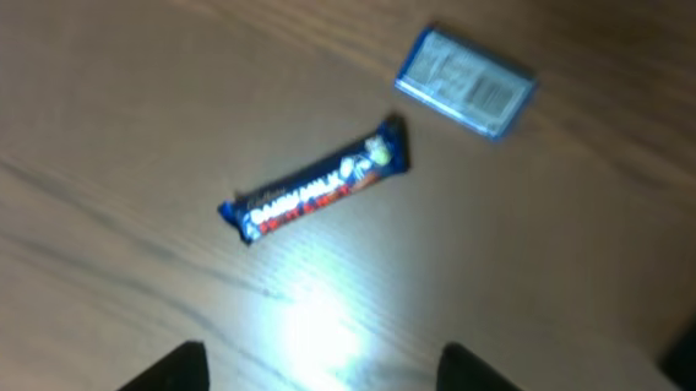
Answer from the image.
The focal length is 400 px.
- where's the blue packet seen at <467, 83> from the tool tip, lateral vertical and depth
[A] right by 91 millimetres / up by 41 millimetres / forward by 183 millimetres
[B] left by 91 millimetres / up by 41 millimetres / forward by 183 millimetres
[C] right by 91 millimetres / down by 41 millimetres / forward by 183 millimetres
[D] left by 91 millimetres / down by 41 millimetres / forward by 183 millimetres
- [A]
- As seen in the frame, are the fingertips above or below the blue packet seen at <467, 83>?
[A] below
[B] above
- [A]
